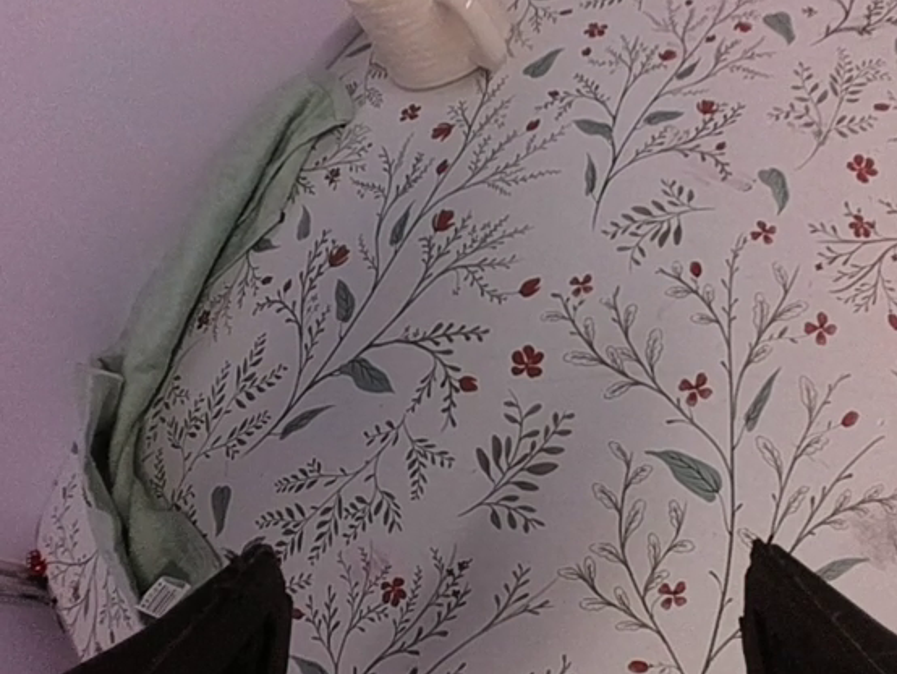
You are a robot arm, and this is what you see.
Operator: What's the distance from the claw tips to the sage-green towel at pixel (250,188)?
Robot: About 367 mm from the sage-green towel at pixel (250,188).
